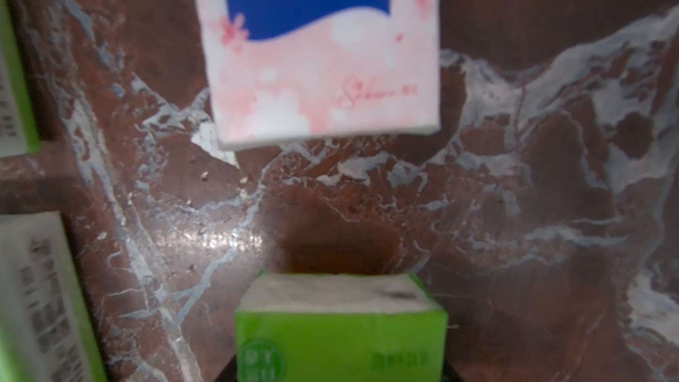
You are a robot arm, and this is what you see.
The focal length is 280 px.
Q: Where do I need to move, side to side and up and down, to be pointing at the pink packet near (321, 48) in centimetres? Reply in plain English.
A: The move is 0.4 centimeters left and 8.7 centimeters up.
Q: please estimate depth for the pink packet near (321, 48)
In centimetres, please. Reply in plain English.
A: About 5.8 centimeters from the camera.
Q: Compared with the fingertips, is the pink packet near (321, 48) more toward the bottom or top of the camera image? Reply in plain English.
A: The pink packet near (321, 48) is closer to the top edge than the fingertips.
